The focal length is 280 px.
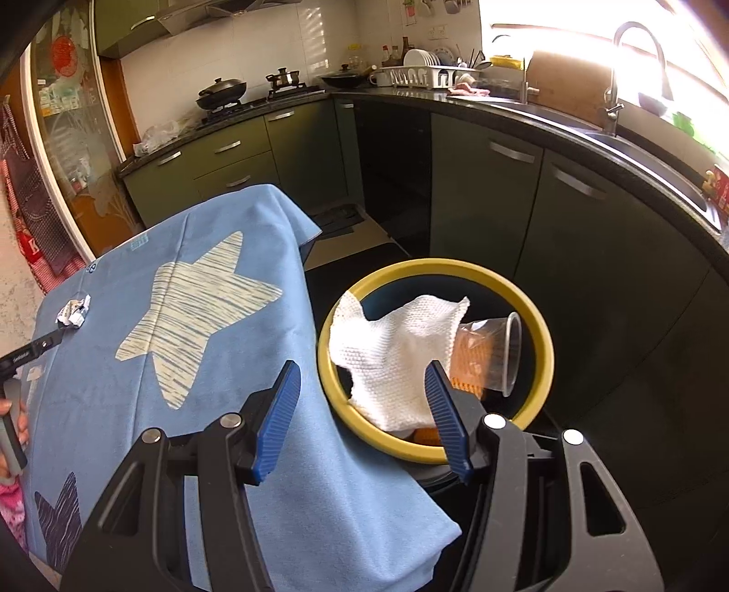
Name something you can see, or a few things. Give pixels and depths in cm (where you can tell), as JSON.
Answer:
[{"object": "clear plastic cup", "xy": [496, 350]}, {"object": "white knitted rag", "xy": [391, 359], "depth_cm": 27.9}, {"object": "pale star", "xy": [196, 310], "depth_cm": 25.3}]

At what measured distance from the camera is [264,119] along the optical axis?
3.966 feet

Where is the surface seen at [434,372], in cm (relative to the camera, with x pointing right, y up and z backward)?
(3.0, -3.1, -10.9)

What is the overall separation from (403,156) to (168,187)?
125.3cm

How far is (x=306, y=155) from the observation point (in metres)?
1.44

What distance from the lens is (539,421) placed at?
706 mm

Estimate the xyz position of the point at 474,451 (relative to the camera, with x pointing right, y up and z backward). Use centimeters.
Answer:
(3.3, -4.5, -6.8)

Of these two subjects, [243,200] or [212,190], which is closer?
[243,200]

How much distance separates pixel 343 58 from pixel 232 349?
218.1 centimetres

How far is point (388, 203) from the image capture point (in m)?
1.25

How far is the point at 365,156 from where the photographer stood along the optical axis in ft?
4.08

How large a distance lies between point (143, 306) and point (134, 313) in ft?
0.06

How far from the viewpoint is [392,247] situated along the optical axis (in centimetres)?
141.6

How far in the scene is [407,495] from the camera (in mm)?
164

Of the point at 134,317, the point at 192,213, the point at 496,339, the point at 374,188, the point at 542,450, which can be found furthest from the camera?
the point at 374,188

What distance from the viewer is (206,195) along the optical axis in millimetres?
1333

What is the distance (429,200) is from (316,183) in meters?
0.92

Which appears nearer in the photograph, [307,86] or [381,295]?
[381,295]
